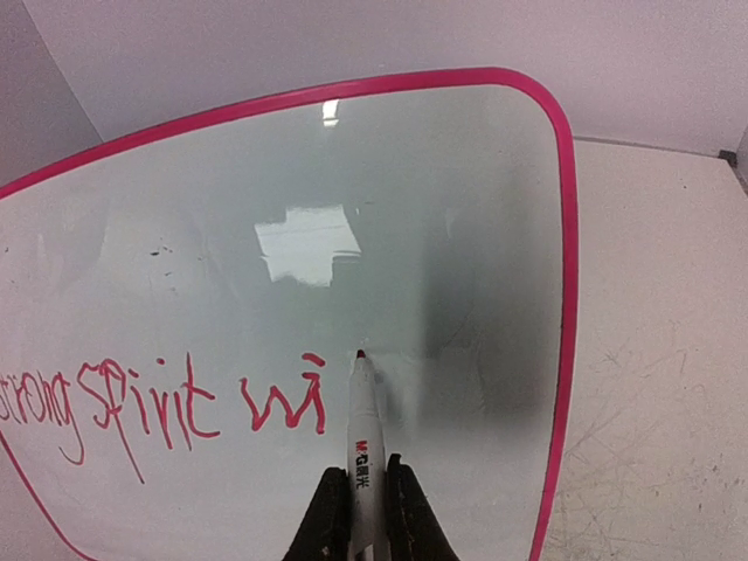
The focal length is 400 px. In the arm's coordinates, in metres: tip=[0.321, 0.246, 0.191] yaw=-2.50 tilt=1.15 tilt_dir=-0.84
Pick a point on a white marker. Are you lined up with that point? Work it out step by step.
White marker: pixel (369, 546)
Going straight down, the gripper lands at: (423, 526)
Offset right in the picture ≈ 0.003 m
Offset up in the picture ≈ -0.017 m
Picture right, in the arm's axes = (cos(yaw), sin(yaw)) = (cos(-2.50), sin(-2.50)) = (-0.801, -0.598)
Picture up, in the arm's axes = (-sin(yaw), cos(yaw)) = (0.598, -0.801)
Move = offset right * picture right + offset up * picture up = 0.003 * (-0.801, -0.598) + (-0.017) * (0.598, -0.801) = (-0.013, 0.012) m
Target = tip + move = (0.321, 0.246) + (-0.013, 0.012) = (0.308, 0.258) m
Distance to move = sqrt((-0.013)^2 + 0.012^2) = 0.018 m
Lined up (within 0.02 m)? 0.018 < 0.02, so yes
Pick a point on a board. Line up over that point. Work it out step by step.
Board: pixel (201, 268)
Going straight down, the gripper lands at: (423, 526)
Offset right in the picture ≈ -0.065 m
Offset up in the picture ≈ 0.075 m
Picture right, in the arm's axes = (cos(yaw), sin(yaw)) = (cos(-2.50), sin(-2.50)) = (-0.801, -0.598)
Picture up, in the arm's axes = (-sin(yaw), cos(yaw)) = (0.598, -0.801)
Move = offset right * picture right + offset up * picture up = -0.065 * (-0.801, -0.598) + 0.075 * (0.598, -0.801) = (0.097, -0.021) m
Target = tip + move = (0.321, 0.246) + (0.097, -0.021) = (0.418, 0.225) m
Distance to move = sqrt(0.097^2 + (-0.021)^2) = 0.099 m
Lined up before the move (within 0.02 m)? 0.099 >= 0.02, so no
